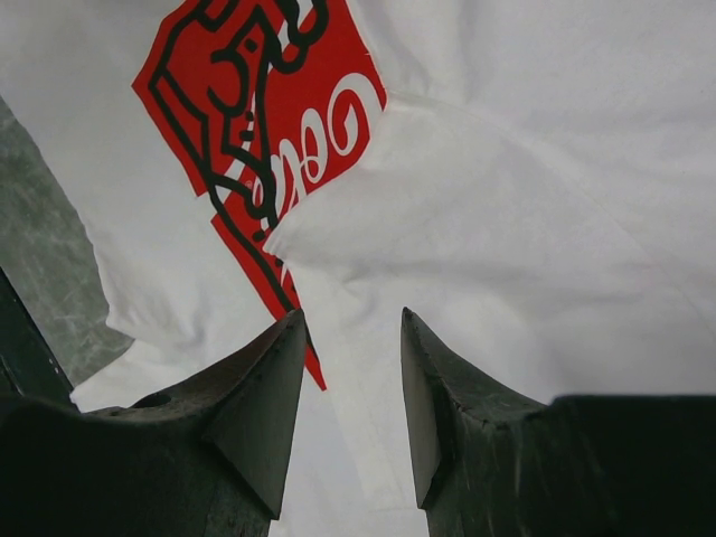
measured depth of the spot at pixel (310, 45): 24.2 centimeters
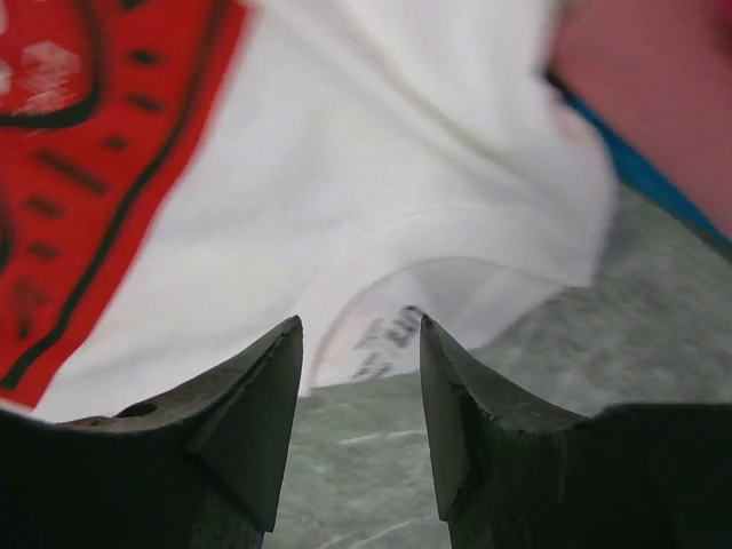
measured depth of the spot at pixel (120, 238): 20.1 centimeters
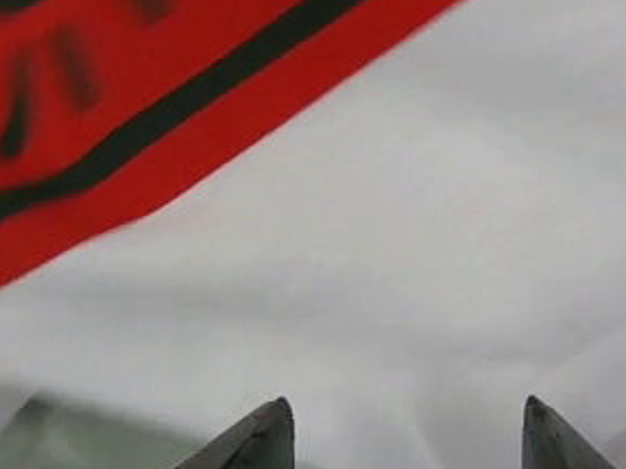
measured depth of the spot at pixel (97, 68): 18.4 centimeters
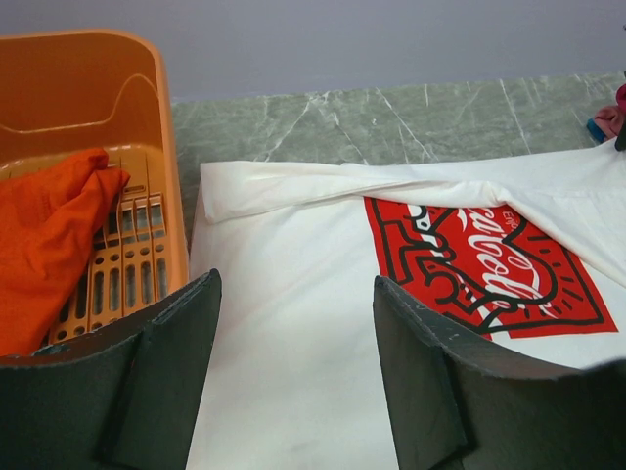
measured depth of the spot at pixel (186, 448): 11.3 centimeters
